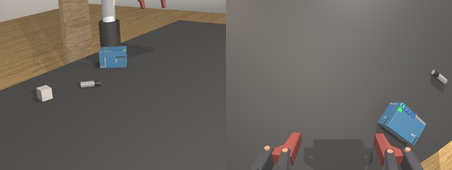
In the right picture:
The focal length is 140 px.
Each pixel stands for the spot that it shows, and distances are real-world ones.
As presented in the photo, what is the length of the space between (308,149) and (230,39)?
0.989 feet

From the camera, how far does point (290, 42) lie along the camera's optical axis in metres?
0.275

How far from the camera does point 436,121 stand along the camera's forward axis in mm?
295

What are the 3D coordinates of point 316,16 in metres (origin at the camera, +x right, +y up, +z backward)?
(-0.049, 0.149, -0.288)

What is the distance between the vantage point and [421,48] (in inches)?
12.26

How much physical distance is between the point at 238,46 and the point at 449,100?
53.4cm

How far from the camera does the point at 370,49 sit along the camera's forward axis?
0.961 ft

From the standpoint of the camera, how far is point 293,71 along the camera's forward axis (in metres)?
0.269

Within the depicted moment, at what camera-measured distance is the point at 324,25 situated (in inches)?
11.32

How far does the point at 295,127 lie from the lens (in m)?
0.257

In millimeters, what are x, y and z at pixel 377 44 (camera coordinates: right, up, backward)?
(83, 89, -297)

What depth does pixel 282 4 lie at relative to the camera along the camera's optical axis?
0.283m

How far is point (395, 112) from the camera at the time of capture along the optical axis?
0.235 meters

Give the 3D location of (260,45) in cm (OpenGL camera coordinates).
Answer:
(-16.6, 8.5, -26.7)
